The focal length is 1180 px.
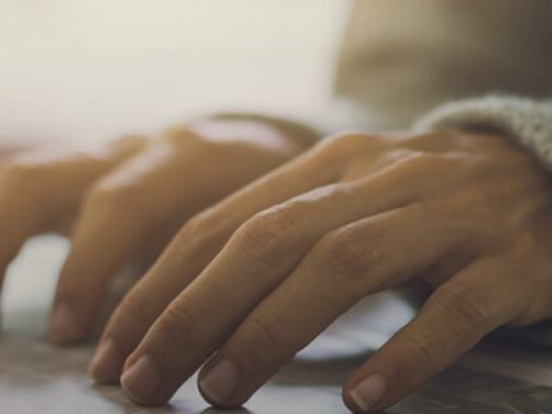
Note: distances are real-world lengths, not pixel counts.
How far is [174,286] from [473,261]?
11cm

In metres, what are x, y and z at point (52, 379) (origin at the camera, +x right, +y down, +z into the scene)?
(-0.08, 0.06, 0.43)

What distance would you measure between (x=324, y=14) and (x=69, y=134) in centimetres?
163

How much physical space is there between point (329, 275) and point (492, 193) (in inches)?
3.5

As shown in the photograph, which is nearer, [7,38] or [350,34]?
[350,34]

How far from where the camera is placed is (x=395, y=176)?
1.42 ft

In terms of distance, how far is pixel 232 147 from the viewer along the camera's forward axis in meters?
0.55

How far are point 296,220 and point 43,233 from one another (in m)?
0.21

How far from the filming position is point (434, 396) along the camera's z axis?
0.38m

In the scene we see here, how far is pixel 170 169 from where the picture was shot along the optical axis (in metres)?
0.53

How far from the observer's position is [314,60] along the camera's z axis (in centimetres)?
266

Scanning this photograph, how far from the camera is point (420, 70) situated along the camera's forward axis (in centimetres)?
85

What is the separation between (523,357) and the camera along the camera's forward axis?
437 millimetres

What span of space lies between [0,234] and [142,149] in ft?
0.27

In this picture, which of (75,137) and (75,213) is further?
(75,137)

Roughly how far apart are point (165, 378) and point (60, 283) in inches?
5.6

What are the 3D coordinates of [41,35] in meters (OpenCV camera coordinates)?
(-0.58, -0.43, 2.94)

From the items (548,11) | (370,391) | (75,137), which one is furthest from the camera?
(75,137)

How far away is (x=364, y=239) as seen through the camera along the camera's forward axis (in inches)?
15.6

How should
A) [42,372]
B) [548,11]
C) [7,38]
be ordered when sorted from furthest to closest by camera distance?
[7,38], [548,11], [42,372]

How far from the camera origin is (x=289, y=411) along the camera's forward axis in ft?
1.19

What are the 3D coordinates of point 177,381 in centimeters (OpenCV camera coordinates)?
(-3, 6, 38)
